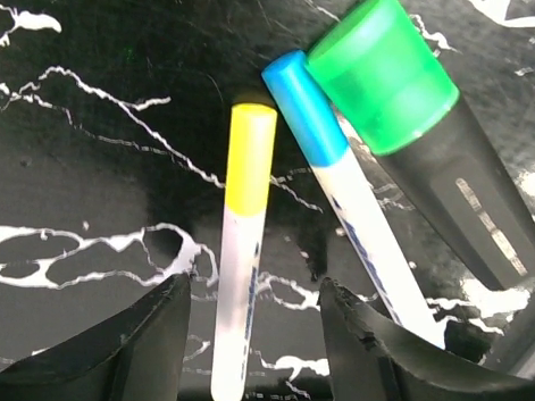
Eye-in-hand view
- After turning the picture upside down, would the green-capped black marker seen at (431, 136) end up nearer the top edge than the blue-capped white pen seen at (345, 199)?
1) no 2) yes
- 1
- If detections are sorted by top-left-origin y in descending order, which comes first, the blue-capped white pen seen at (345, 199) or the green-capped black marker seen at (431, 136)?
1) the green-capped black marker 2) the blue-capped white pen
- 2
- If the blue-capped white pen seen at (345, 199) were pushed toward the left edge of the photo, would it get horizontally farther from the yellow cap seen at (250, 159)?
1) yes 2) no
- 2
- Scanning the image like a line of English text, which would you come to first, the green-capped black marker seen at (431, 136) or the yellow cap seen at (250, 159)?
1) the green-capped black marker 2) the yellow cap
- 2
